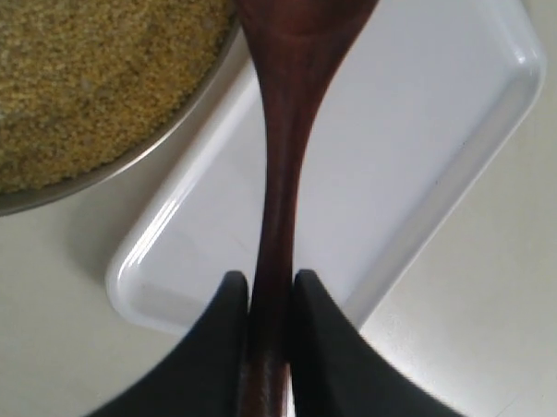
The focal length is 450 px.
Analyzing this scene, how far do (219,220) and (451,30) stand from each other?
6.65 inches

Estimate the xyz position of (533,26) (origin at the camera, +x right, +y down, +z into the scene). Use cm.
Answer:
(16.3, -11.7, 29.2)

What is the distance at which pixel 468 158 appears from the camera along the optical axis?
31.8cm

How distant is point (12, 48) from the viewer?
114 millimetres

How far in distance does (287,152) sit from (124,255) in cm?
13.6

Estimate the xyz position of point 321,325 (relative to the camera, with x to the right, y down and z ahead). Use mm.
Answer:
(9, 23, 91)

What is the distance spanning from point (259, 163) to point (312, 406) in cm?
16.0

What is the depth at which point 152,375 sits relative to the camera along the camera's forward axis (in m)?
0.073

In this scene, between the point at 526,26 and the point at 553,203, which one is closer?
the point at 526,26

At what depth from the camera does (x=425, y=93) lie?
0.272 m

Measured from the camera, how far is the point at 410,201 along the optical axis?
31.3 centimetres

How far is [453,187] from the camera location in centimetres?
32.2

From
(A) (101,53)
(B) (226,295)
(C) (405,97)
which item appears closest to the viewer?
(B) (226,295)

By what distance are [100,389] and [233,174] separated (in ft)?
0.453

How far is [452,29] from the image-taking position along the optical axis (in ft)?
0.846

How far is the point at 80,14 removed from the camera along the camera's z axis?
11.9 cm

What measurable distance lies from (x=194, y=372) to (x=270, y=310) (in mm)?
37

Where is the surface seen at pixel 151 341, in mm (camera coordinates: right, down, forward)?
(-71, 74, 255)

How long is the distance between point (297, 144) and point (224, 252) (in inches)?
5.98

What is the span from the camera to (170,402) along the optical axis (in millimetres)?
65

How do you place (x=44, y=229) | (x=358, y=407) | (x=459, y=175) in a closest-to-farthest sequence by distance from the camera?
(x=358, y=407) → (x=44, y=229) → (x=459, y=175)

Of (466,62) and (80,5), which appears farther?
(466,62)

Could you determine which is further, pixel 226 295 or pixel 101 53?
pixel 101 53
